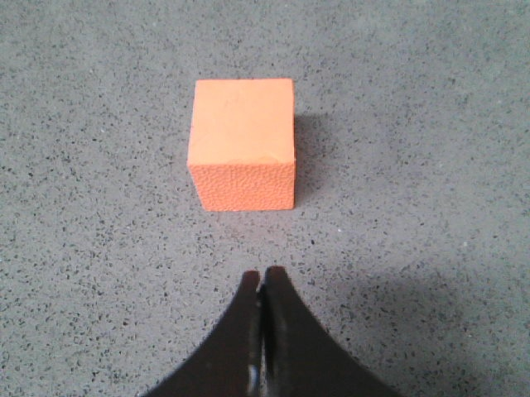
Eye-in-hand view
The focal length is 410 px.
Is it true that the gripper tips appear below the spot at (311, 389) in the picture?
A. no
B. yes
A
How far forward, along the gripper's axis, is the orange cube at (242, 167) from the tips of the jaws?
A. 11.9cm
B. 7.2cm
A
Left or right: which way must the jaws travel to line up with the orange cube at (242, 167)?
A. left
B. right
A
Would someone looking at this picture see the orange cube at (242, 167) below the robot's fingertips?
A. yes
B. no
B
